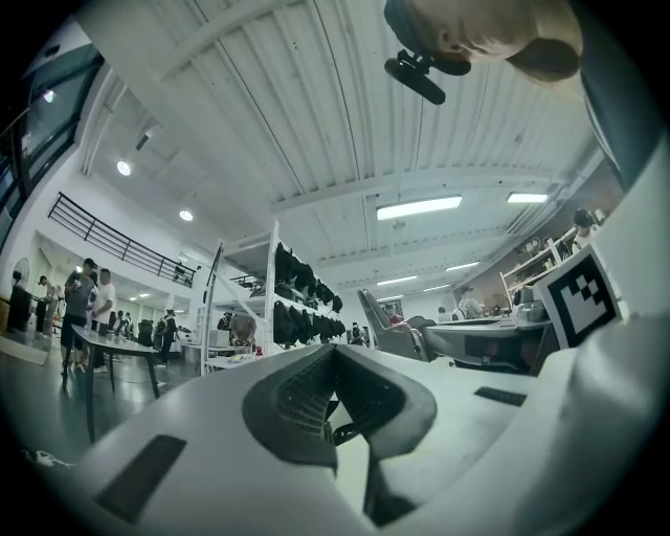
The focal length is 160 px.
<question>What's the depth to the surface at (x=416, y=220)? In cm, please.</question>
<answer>271.3 cm</answer>
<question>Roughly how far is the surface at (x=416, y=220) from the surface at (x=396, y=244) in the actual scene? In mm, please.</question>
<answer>867 mm</answer>
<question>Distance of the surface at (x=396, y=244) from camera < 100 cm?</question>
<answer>no</answer>
